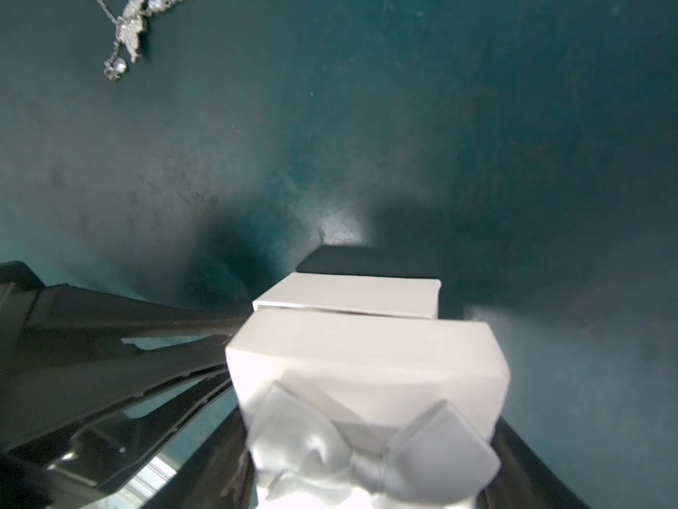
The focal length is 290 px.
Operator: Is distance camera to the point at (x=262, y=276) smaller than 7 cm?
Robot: No
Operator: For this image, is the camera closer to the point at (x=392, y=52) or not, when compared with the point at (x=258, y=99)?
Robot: Yes
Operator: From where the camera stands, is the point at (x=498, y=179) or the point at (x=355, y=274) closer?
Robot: The point at (x=498, y=179)
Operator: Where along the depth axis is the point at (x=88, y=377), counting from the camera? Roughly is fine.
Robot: ~10 cm
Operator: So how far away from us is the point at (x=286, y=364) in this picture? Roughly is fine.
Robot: ~7 cm
